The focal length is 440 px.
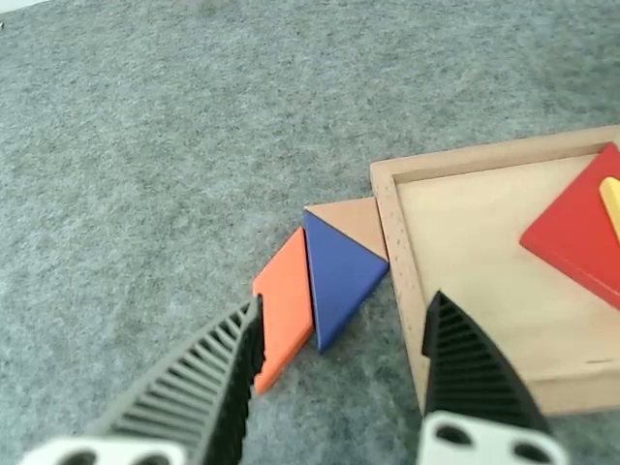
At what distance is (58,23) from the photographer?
1.089 ft

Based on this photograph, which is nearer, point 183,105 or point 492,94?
point 492,94

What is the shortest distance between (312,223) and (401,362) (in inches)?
2.68

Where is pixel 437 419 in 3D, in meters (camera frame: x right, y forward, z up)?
(0.023, 0.080, -0.034)

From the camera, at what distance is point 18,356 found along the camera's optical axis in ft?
0.652

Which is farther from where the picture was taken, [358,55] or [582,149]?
[358,55]

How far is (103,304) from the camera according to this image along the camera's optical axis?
0.675 ft

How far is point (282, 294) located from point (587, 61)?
20.4 cm

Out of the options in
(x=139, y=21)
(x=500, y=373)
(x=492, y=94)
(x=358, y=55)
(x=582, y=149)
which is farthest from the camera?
(x=139, y=21)

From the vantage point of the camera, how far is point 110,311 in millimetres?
203

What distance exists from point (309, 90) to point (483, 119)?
98mm

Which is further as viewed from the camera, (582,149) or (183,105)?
(183,105)

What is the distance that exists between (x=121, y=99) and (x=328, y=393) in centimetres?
22.1

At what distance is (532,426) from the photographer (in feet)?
0.263

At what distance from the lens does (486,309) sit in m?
0.176

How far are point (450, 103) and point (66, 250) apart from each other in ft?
0.705

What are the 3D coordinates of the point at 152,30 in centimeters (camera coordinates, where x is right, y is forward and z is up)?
(-11.0, 30.9, 14.2)

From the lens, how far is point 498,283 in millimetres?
180

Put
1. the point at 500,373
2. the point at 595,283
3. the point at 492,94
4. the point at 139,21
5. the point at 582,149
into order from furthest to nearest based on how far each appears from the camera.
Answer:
the point at 139,21
the point at 492,94
the point at 582,149
the point at 595,283
the point at 500,373

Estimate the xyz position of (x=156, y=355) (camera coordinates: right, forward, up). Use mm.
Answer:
(-66, 190, -53)

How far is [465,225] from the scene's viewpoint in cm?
19.5

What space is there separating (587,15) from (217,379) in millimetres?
284

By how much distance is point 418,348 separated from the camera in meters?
0.170
